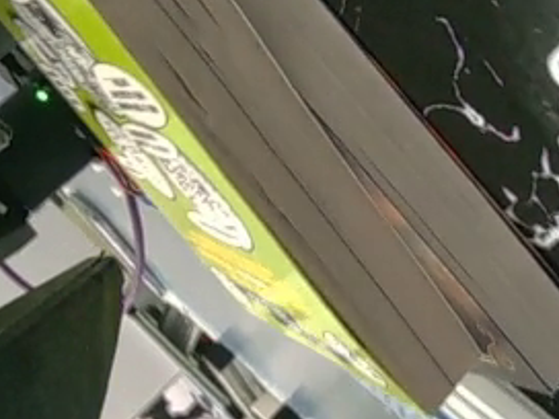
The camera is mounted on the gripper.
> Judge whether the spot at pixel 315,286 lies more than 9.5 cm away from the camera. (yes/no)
yes
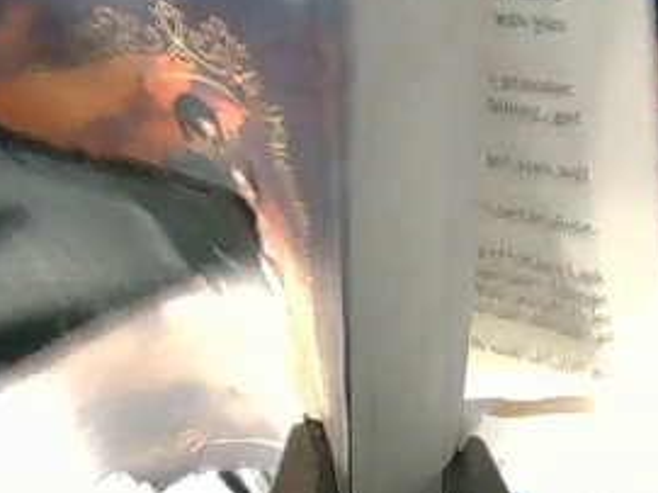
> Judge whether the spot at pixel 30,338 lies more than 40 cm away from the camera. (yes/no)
no
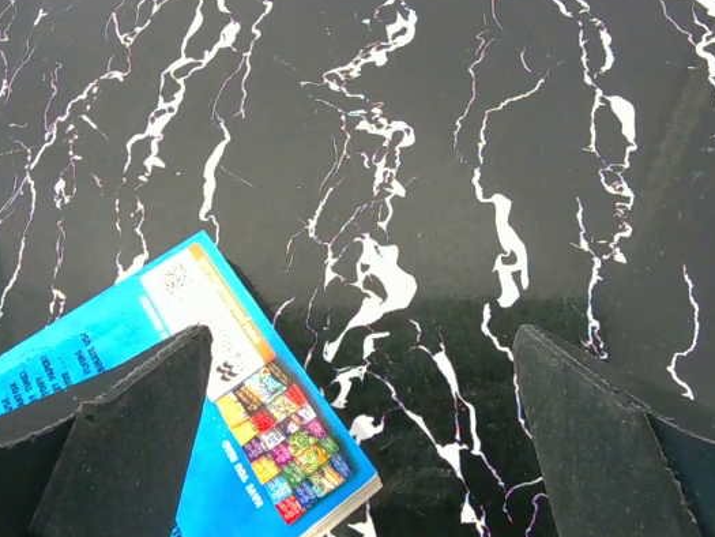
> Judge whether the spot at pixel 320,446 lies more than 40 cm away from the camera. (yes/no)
no
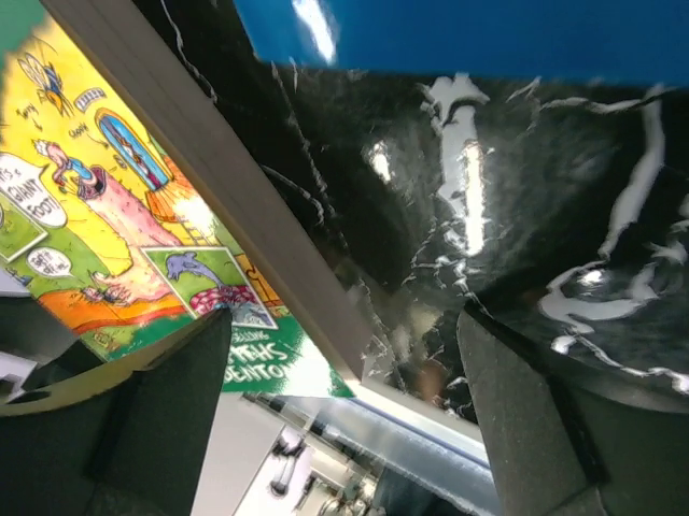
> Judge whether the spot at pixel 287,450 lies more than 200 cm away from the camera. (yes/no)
yes
